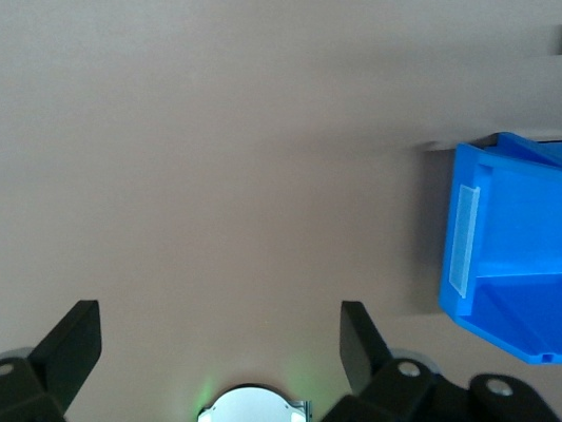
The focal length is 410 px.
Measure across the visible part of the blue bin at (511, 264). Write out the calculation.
True size ~ 26.9 cm
Opposite edges: (510, 133), (510, 351)
Size in the image = 351 - 133 = 218 px
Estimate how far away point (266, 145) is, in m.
0.551
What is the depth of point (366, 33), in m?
0.500
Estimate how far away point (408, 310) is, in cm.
62.8
